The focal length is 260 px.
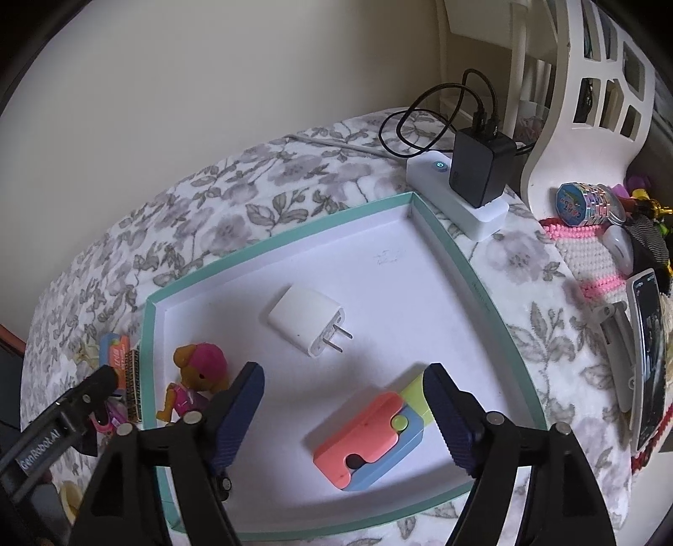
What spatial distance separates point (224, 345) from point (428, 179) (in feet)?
0.82

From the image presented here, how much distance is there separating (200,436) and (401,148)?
14.45 inches

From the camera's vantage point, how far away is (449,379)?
0.304 ft

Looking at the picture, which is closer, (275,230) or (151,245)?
(275,230)

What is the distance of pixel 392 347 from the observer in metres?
0.18

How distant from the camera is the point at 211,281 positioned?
23.2cm

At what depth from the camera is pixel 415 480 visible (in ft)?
0.45

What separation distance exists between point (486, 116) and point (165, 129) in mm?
477

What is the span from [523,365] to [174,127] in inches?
22.02

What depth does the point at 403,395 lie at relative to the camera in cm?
15.0

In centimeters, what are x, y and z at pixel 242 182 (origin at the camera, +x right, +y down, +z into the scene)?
(-14.1, -16.2, 32.5)

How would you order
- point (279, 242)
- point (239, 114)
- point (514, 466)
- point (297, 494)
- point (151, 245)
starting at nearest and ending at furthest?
point (514, 466)
point (297, 494)
point (279, 242)
point (151, 245)
point (239, 114)

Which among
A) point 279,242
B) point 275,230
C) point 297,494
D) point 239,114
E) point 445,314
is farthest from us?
point 239,114

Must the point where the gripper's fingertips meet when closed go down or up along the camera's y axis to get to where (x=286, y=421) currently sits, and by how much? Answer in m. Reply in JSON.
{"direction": "down", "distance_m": 0.056}

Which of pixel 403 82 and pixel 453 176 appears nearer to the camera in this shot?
pixel 453 176

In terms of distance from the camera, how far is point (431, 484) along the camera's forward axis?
5.25 inches

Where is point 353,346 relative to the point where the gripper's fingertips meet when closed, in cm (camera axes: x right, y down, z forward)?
(0.8, 0.1, 6.1)

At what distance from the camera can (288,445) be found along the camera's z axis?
0.532 feet

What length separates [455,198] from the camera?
0.21 m

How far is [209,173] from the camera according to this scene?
36.4 centimetres

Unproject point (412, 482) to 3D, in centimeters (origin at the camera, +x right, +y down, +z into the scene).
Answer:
(4.8, 12.6, 13.7)

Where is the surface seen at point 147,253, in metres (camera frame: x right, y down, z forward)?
(-0.286, -0.062, 0.300)

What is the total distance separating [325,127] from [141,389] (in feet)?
1.45

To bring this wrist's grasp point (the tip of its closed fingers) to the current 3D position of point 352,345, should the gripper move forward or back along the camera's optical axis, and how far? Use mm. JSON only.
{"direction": "forward", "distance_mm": 61}

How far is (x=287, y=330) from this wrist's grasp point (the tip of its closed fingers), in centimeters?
6.2

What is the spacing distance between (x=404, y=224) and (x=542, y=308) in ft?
0.50

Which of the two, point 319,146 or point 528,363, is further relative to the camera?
point 319,146
